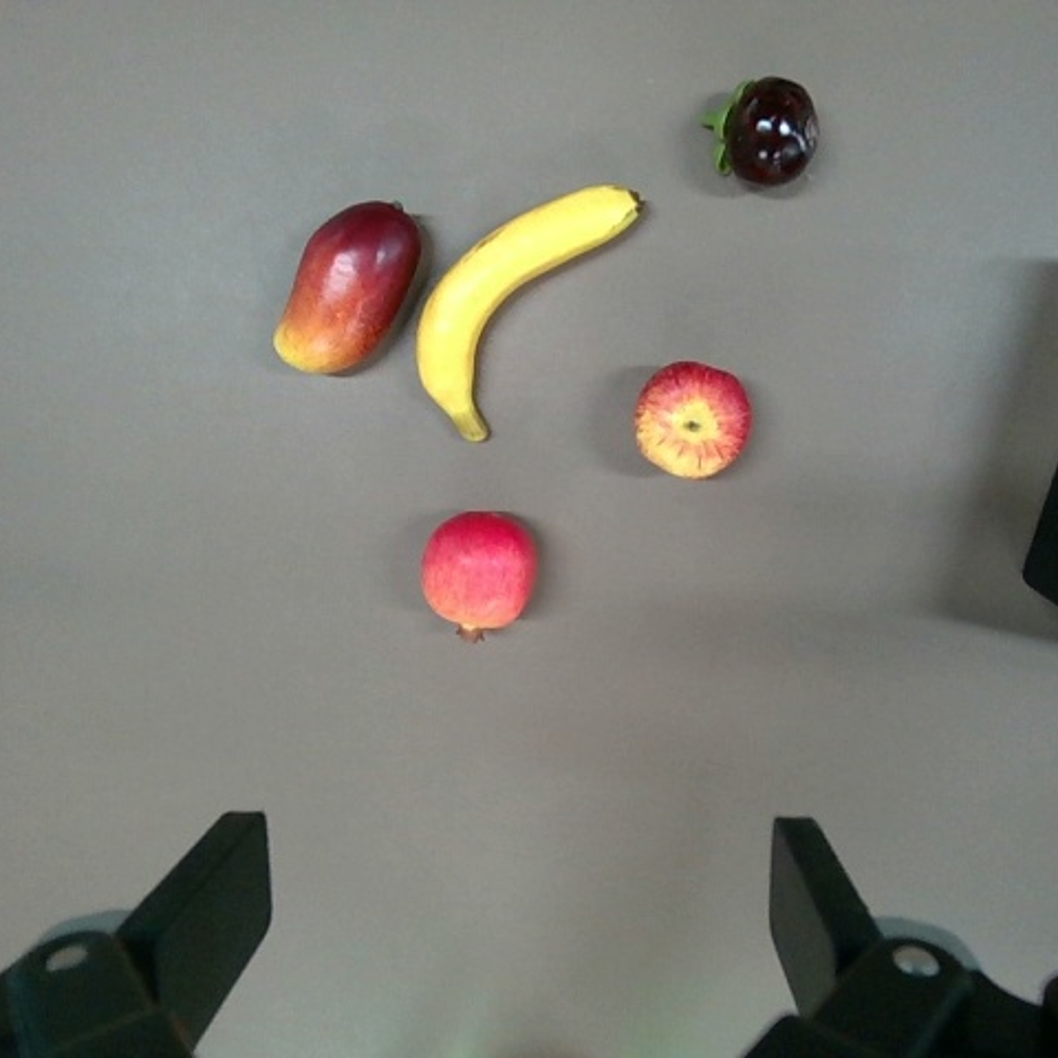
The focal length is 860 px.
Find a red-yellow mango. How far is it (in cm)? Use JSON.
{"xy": [349, 289], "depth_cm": 52.7}
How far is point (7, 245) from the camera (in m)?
0.582
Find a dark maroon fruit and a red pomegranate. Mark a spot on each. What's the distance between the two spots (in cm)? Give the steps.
Dark maroon fruit: at (770, 131), depth: about 50.6 cm
Red pomegranate: at (481, 574), depth: about 54.9 cm
Offset in the image plane: about 31.9 cm
Depth offset = 54.9 - 50.6 = 4.3 cm
Straight-line distance = sqrt(offset in the image plane^2 + depth offset^2) = sqrt(31.9^2 + 4.3^2) = 32.2 cm
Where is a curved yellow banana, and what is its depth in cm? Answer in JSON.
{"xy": [501, 289], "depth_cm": 54.5}
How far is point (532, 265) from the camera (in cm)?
54.1
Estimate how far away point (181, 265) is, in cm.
58.1
